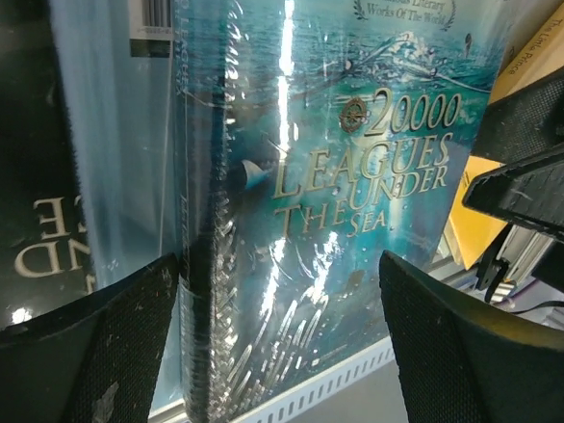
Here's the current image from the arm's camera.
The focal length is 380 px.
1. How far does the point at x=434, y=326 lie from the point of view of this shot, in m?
The camera is 0.087 metres from the point at x=434, y=326.
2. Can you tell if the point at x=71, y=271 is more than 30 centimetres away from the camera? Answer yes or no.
No
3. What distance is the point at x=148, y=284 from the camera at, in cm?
11.1 centimetres.
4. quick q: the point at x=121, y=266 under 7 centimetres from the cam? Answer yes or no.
No
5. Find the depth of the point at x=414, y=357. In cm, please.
That's 10.1 centimetres.
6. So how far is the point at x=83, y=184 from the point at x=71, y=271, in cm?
Around 4.2 centimetres.
